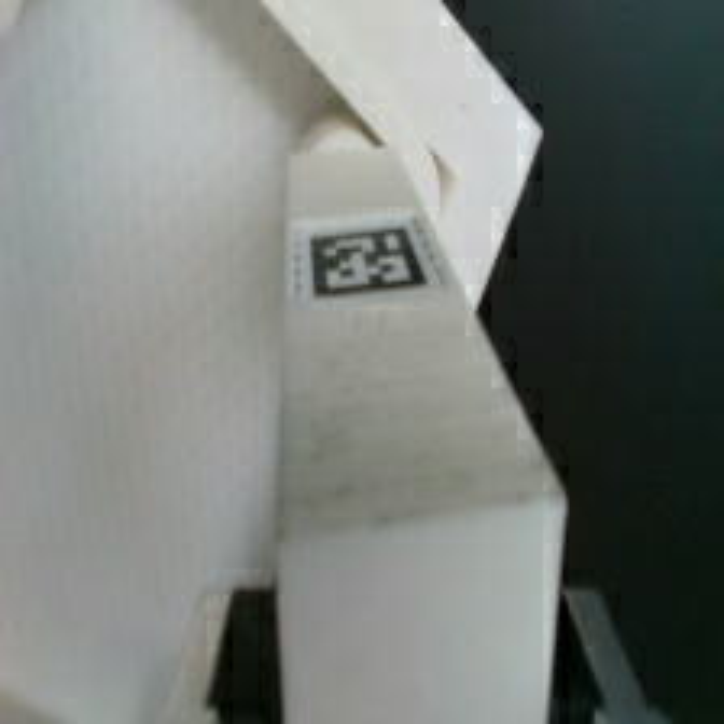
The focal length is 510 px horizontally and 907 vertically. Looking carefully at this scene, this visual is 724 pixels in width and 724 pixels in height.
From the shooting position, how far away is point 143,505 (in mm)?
194

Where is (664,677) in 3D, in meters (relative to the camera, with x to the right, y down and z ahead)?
(0.149, 0.091, 0.257)

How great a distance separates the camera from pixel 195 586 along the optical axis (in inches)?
8.05

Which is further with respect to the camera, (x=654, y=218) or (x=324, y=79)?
(x=654, y=218)

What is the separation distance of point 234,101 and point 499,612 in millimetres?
138

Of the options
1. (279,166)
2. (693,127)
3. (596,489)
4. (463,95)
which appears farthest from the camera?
(596,489)

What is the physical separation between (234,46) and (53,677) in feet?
0.511

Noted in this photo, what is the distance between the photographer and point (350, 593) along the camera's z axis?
6.4 cm

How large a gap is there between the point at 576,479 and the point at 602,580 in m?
0.035

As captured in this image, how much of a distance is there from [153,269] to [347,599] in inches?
5.47

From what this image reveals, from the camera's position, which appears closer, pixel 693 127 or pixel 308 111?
pixel 308 111

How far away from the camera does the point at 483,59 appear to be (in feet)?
0.508

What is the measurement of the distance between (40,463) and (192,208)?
77 millimetres

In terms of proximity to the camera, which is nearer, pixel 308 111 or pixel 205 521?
pixel 308 111

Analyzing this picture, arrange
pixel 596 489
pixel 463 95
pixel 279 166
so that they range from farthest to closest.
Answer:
1. pixel 596 489
2. pixel 279 166
3. pixel 463 95

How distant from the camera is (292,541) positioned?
0.061 meters

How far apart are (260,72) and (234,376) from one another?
6.2 centimetres

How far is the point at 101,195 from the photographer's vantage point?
171mm

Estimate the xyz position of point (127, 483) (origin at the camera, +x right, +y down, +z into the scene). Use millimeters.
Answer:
(-90, 27, 192)

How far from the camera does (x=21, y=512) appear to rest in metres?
0.188

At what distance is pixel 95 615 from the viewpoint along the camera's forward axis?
7.88 inches

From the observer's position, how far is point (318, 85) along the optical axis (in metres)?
0.174

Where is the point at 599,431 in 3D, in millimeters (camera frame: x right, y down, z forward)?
(101, 18, 222)
